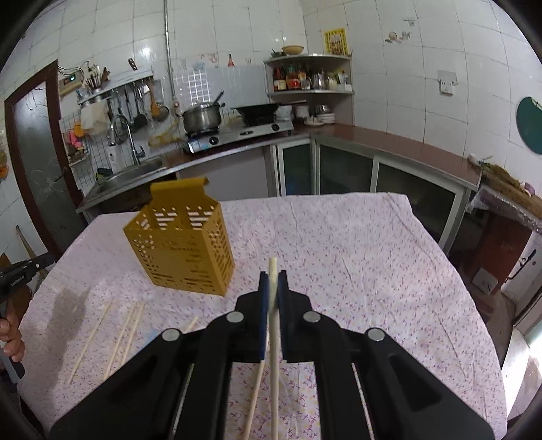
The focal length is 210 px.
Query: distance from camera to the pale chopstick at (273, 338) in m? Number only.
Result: 0.108
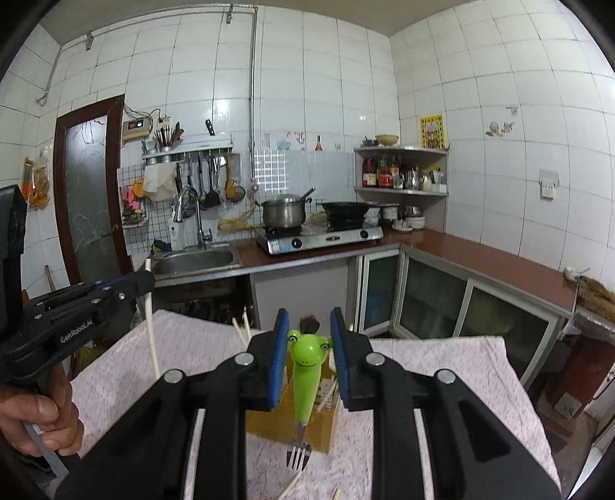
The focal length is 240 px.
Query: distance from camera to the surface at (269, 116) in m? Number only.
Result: 1.439
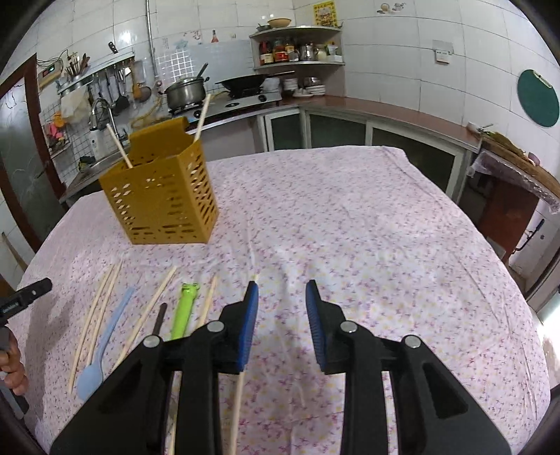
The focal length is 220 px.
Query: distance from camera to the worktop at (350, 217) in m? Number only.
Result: 0.302
